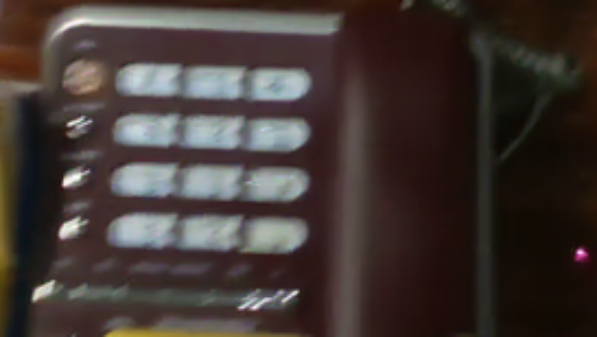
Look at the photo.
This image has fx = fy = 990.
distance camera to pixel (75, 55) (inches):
14.2
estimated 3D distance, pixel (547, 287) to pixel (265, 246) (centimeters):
11.8
